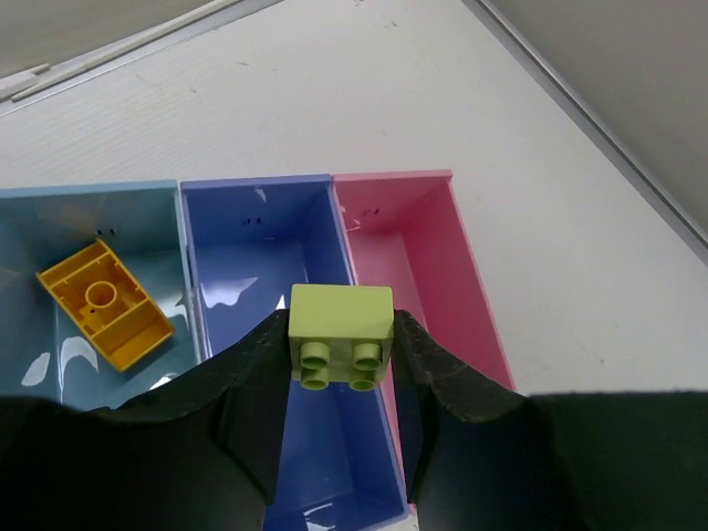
Coming at the yellow-orange lego located at (105, 304) from the side nearest the gripper: is that from the right or left in the image?
right
Suppose a depth sensor's output is colored so far things are bright and near things are dark. Which of the pale lime green lego located at (340, 310) or the yellow-orange lego located at (105, 304) shows up brighter?
the yellow-orange lego
